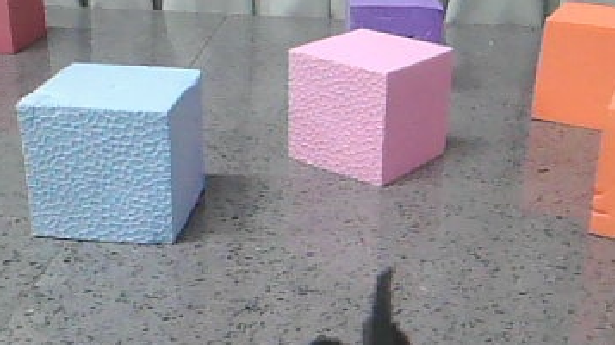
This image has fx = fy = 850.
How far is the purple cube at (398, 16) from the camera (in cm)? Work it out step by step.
True size ≈ 6.1 cm
Endpoints: (347, 16), (443, 16)
Size in the image = 443 − 347 = 96 px
Depth = focal length × true size ÷ size in the image = 850 × 6.1 ÷ 96 = 54.0 cm
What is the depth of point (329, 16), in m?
0.765
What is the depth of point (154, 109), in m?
0.336
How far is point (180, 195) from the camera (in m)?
0.362
